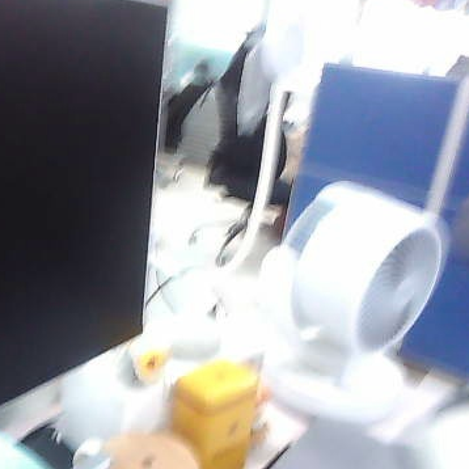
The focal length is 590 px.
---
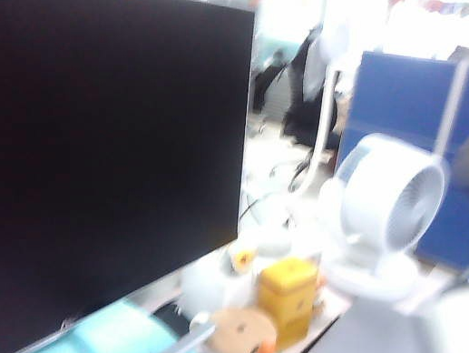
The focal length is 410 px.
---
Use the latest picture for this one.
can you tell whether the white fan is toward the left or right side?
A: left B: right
B: right
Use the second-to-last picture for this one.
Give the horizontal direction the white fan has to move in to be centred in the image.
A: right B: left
B: left
